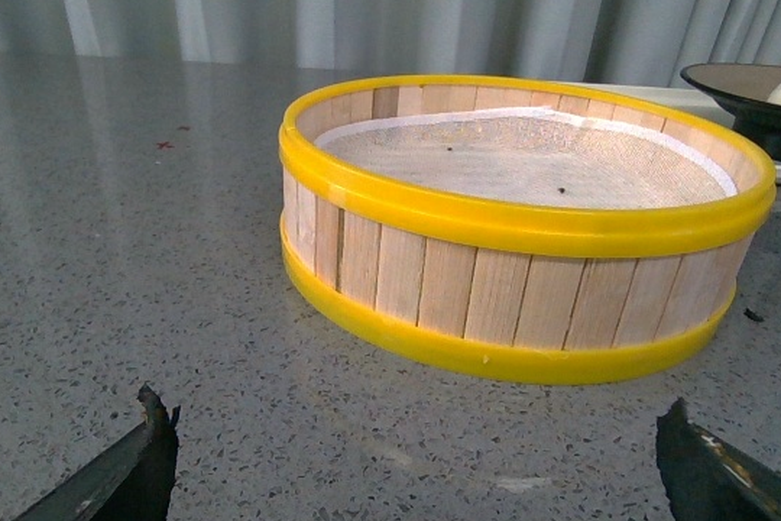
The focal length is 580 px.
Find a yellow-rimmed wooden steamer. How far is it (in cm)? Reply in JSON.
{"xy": [512, 290], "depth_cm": 19.4}
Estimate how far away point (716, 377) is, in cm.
22.2
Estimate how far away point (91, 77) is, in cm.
63.9
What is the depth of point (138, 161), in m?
0.402
